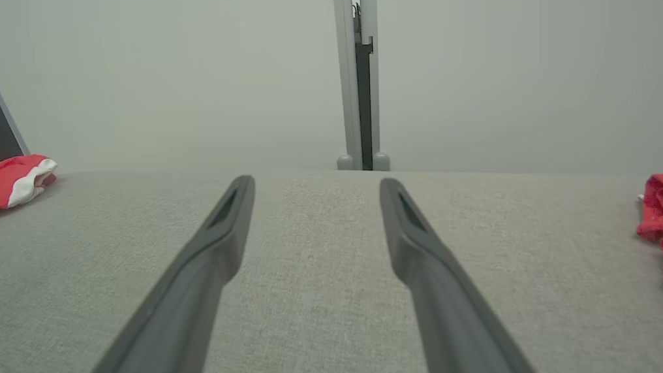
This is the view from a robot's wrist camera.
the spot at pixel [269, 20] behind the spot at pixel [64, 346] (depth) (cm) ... 45.7
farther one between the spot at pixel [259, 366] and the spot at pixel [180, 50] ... spot at pixel [180, 50]
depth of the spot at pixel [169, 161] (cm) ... 88.6
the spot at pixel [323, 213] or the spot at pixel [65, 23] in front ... spot at pixel [323, 213]
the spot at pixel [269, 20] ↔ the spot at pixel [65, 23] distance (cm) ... 53.8
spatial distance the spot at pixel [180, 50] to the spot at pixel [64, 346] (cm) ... 69.7
